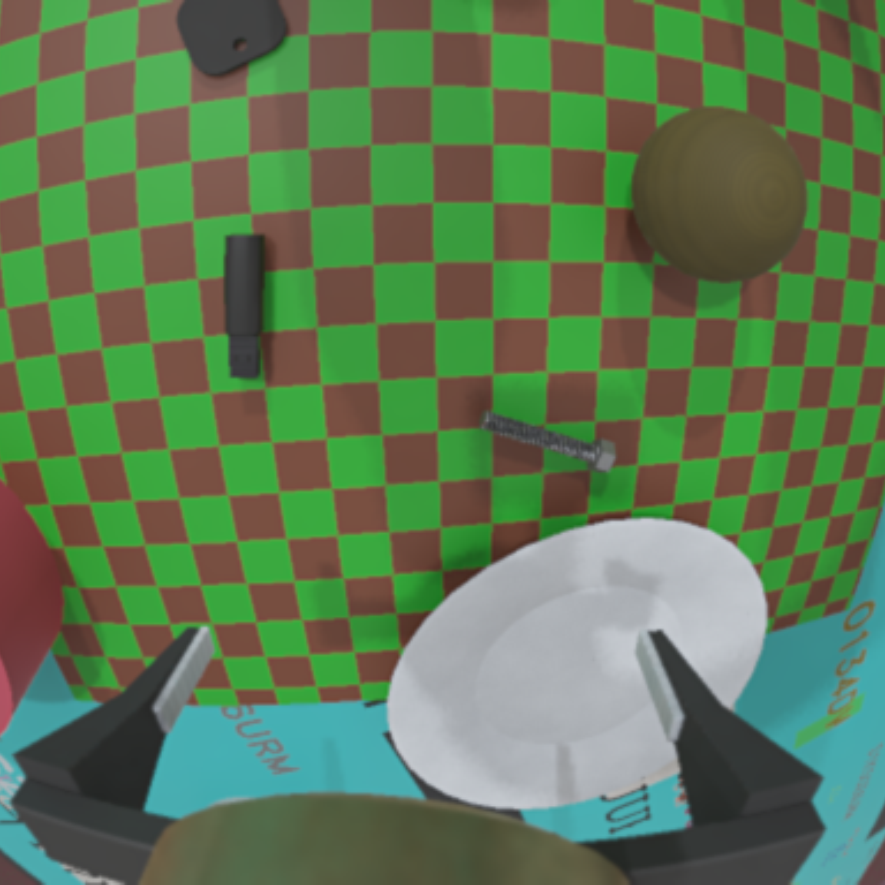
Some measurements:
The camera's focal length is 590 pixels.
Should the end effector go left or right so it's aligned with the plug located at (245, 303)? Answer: From what I can see, left.
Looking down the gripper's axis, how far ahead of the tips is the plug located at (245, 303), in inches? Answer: 2.2 in or so.
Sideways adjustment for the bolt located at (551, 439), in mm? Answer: 35 mm to the right, approximately.
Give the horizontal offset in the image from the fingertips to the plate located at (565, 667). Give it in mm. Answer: Maybe 47 mm to the right.
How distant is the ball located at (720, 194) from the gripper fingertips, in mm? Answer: Something like 117 mm.
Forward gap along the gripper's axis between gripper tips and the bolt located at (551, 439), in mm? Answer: Looks like 77 mm.
